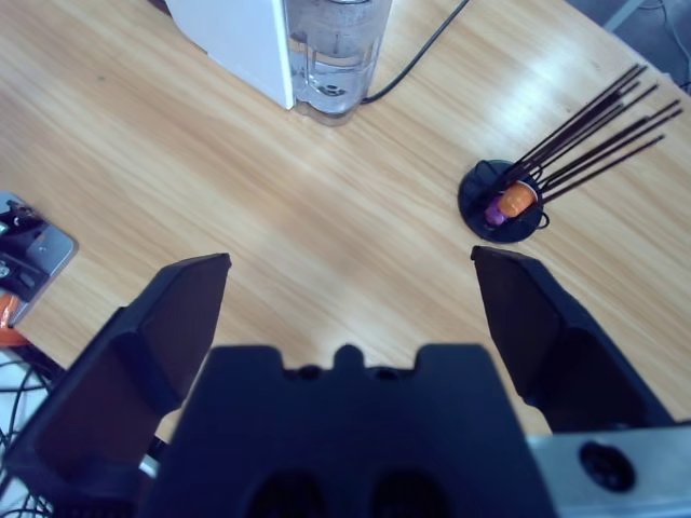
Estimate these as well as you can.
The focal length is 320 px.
I want the one farther from the camera, the spot at pixel column 282, row 24 or the black capsule stand seen at column 475, row 203. The black capsule stand seen at column 475, row 203 is farther.
I'd like the distance from the camera to the spot at pixel column 165, row 400. Roughly is fine. 9 cm, roughly.
Estimate the distance that separates the black capsule stand seen at column 475, row 203 and the spot at pixel column 411, row 275. Roughly is fine. Straight line: 12 cm.
How far does the spot at pixel column 447, row 146 lie from the point of view of this shot? Roughly is fine. 42 cm or so.
the camera and the spot at pixel column 672, row 277 less than 24 cm apart? (yes/no) No.
